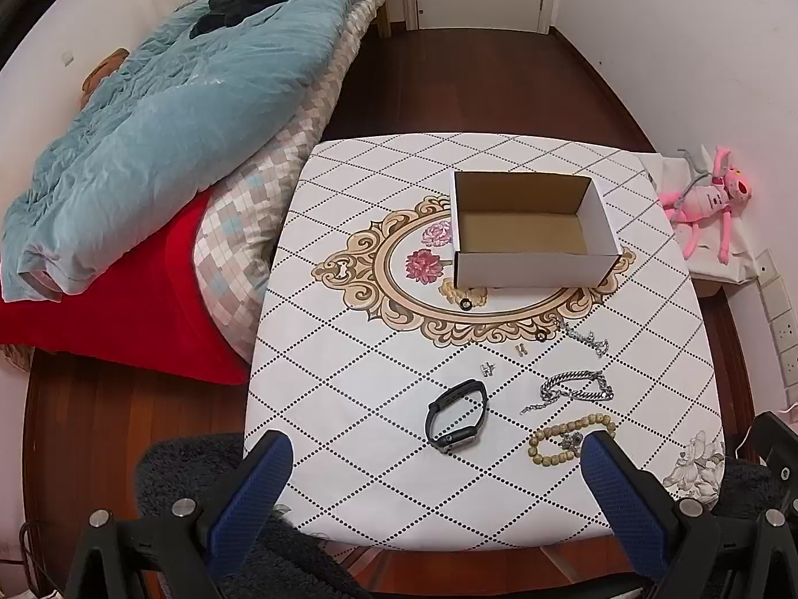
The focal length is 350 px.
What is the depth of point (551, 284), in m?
0.382
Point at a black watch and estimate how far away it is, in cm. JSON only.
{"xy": [446, 441], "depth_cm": 29.8}
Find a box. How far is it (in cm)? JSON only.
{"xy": [525, 229], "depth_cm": 41.6}
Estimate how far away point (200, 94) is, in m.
0.355
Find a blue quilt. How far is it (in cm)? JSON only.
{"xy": [185, 108], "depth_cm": 34.1}
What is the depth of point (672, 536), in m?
0.057
